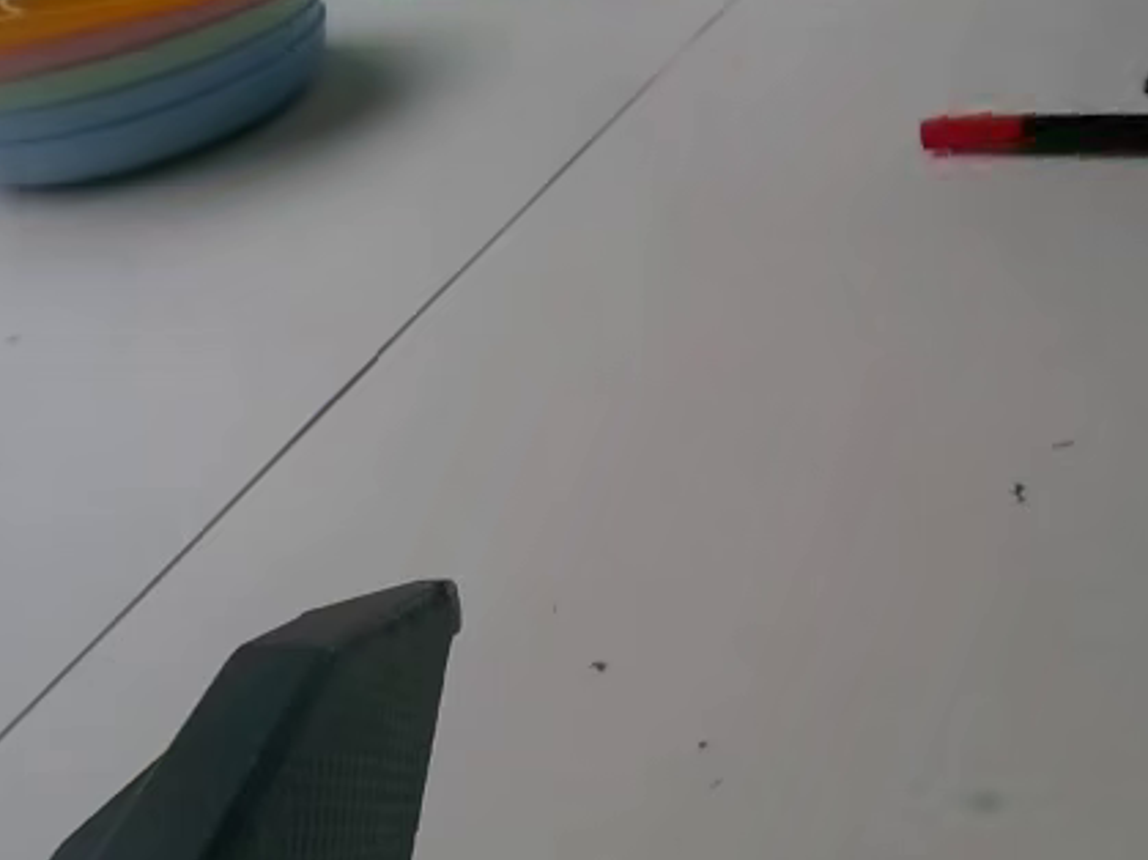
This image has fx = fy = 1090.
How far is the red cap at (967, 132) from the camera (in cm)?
30.6
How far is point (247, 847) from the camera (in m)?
0.062
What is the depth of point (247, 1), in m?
0.397
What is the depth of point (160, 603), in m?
0.218
